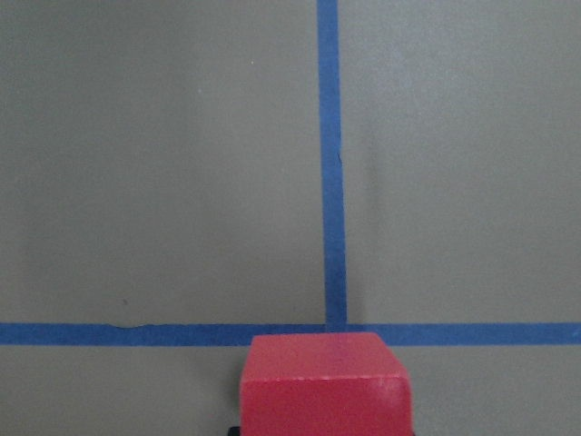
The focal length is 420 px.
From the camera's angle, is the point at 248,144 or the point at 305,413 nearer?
the point at 305,413

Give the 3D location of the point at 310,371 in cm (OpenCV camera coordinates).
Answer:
(0.6, 4.7, 13.0)

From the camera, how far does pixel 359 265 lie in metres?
0.197

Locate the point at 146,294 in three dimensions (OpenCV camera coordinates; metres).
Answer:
(-0.067, 0.035, 0.196)

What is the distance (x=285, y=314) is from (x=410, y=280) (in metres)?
0.060

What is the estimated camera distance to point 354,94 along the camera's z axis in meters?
0.203

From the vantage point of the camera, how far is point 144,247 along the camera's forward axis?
0.650 feet

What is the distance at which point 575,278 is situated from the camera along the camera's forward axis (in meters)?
0.196

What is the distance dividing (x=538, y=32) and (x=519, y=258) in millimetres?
111

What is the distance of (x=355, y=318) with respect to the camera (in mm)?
195

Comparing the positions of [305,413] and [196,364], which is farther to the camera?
[196,364]

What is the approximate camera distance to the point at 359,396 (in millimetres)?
126

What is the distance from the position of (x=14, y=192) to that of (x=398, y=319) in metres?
0.192

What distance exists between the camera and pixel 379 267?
19.7cm

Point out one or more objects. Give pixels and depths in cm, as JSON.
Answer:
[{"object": "tape crossing", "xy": [336, 326], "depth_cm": 19.5}]

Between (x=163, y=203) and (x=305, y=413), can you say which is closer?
(x=305, y=413)

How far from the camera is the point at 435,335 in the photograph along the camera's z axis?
194 millimetres

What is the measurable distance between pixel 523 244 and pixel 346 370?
0.388 feet
